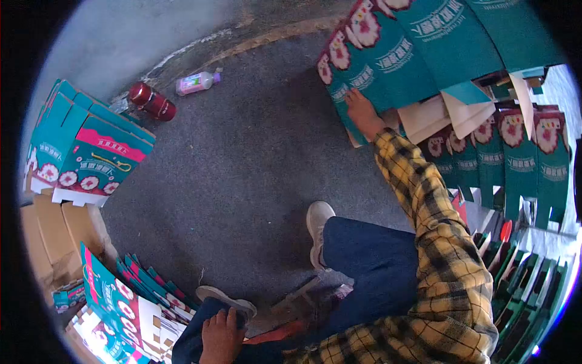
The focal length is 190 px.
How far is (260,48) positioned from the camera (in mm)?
560

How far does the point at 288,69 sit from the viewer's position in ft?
1.972

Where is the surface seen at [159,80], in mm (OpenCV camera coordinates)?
(-505, -350, 431)

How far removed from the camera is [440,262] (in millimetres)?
162

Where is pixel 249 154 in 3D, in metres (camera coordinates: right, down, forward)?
(-0.182, -0.086, 0.594)

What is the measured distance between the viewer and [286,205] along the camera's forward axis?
2.063ft

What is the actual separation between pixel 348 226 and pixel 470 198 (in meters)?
0.688

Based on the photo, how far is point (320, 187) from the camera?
64.8 centimetres

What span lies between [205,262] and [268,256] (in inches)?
9.76

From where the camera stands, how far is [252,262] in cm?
61.3

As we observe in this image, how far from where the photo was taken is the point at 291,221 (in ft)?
2.081

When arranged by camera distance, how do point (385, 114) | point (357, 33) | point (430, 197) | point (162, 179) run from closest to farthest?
1. point (430, 197)
2. point (357, 33)
3. point (385, 114)
4. point (162, 179)

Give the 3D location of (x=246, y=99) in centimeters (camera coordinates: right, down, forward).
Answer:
(-20.3, -28.1, 58.3)

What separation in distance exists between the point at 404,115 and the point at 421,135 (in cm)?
7.5

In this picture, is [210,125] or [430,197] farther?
[210,125]

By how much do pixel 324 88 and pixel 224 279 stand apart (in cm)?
81.2

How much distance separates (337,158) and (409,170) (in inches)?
15.27

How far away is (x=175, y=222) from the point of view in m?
0.548

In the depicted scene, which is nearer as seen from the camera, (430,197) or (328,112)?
(430,197)

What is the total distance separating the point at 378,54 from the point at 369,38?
0.043 metres

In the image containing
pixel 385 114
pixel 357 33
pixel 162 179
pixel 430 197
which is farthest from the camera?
pixel 162 179

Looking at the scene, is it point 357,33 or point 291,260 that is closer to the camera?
point 357,33

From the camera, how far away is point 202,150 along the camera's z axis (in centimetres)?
55.9
